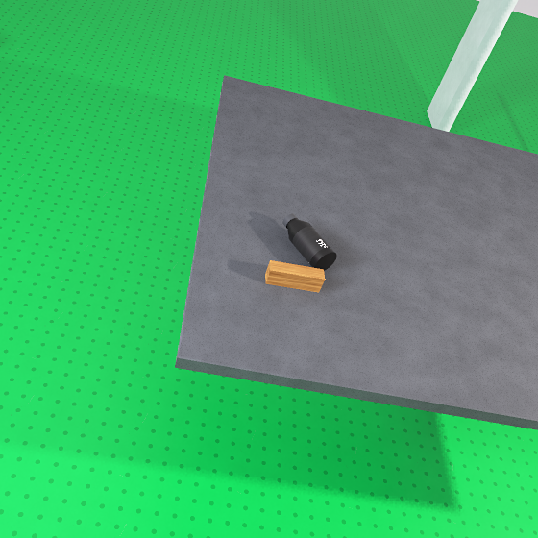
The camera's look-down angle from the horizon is 42°.
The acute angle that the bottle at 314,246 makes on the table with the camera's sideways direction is 57°.
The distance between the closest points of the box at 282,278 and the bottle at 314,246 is 20mm.
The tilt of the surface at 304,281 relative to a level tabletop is 89°.
